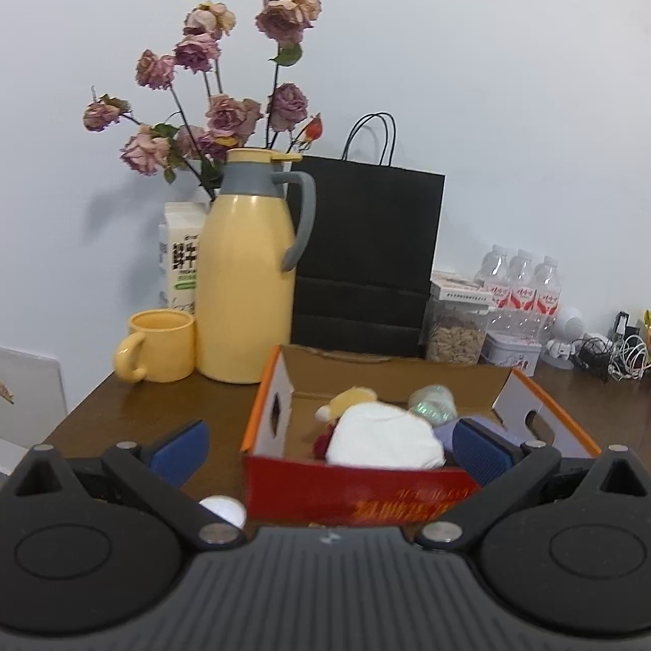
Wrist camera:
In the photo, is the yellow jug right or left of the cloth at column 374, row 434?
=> left
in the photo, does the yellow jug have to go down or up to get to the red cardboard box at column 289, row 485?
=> down
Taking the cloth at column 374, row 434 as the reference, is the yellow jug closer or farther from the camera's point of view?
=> farther
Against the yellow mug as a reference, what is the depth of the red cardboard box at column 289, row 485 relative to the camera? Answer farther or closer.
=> closer
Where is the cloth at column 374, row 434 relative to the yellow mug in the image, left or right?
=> right
